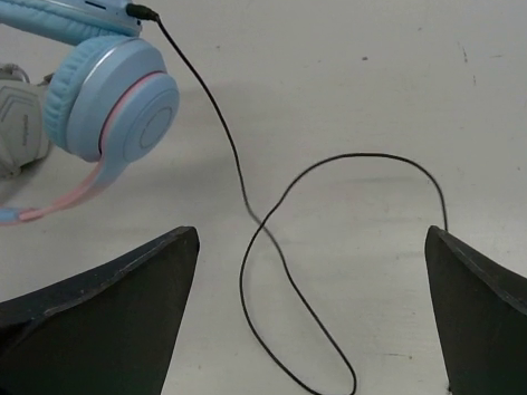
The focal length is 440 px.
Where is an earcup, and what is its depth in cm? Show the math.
Position in the image: (68, 78)
Opposite edges: (48, 135), (100, 37)
Size in pixels = √((100 - 48)² + (135 - 37)²) = 111 px
Real size ≈ 6.9 cm
Distance = focal length · real size / size in pixels = 440 · 6.9 / 111 = 27.4 cm
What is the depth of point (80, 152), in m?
0.28
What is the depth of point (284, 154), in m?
0.47
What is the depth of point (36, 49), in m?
0.69
